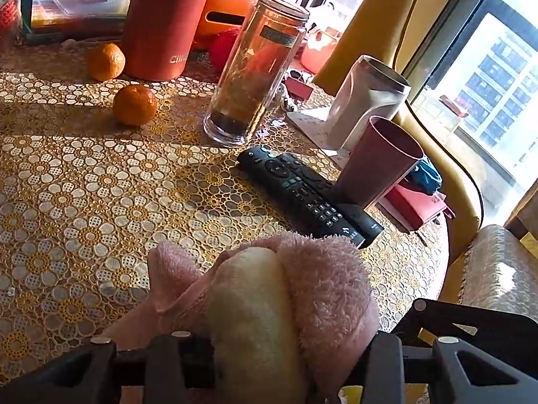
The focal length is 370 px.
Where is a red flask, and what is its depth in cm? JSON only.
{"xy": [173, 2], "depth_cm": 38.0}
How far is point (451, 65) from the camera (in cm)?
218.3
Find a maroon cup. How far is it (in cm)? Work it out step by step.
Location: (376, 163)
Edges: (354, 145), (396, 184)
Span in pixels = √((396 - 354)² + (184 - 145)²) = 57 px
True span ≈ 6.5 cm
Depth = focal length · true span / span in pixels = 370 · 6.5 / 57 = 42.2 cm
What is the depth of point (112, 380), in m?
0.08
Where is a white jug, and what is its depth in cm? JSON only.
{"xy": [366, 100], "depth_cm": 45.7}
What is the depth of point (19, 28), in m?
0.37
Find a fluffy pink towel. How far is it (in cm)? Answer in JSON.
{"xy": [322, 290], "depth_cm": 10.8}
